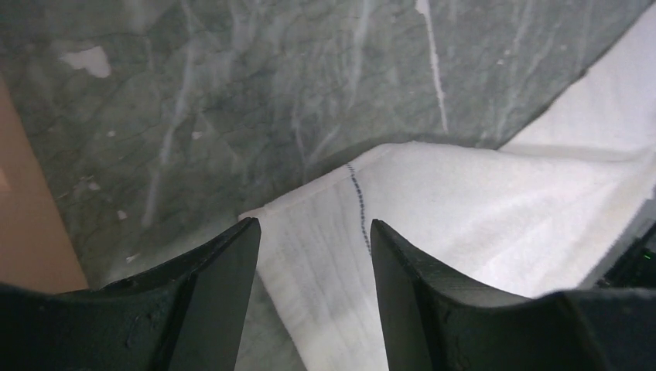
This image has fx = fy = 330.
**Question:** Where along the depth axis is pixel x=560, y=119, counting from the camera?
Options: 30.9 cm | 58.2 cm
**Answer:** 30.9 cm

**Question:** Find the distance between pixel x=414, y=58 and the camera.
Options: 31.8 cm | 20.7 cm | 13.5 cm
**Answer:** 20.7 cm

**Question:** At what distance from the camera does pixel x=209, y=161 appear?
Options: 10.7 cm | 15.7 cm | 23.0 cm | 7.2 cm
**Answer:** 15.7 cm

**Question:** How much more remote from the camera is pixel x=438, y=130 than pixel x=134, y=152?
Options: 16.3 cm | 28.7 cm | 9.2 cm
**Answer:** 9.2 cm

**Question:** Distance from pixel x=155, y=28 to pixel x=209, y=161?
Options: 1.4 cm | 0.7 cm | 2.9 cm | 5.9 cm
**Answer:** 5.9 cm

